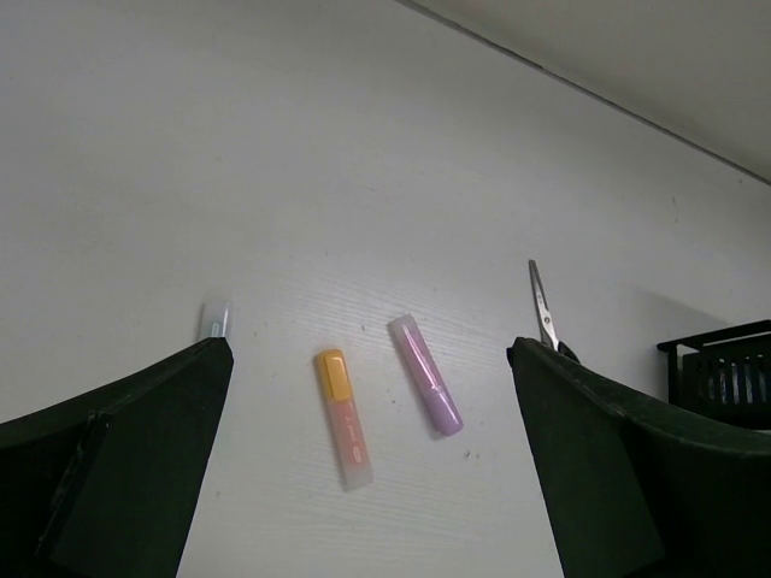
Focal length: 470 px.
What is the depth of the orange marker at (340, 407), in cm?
39.7
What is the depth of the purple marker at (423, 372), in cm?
43.0
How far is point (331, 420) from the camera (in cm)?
40.1
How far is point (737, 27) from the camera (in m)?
0.56
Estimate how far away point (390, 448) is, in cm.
41.7
